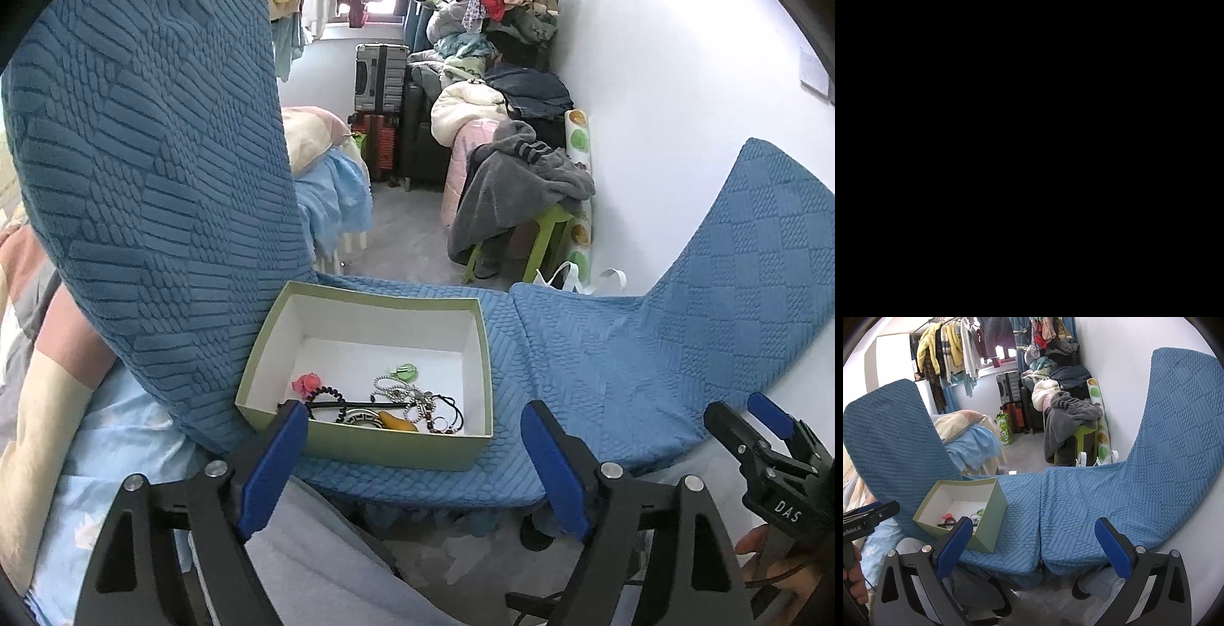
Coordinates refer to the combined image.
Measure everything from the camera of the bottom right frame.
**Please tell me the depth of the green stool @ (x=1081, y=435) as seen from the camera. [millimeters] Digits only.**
825

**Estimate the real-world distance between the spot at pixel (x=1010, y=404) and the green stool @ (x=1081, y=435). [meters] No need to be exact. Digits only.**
1.18

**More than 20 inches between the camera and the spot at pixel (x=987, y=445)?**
yes

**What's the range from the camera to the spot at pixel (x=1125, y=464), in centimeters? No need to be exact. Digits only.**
49

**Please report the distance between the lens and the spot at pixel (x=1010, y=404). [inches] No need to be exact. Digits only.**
64

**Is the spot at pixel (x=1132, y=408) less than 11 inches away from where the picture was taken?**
no

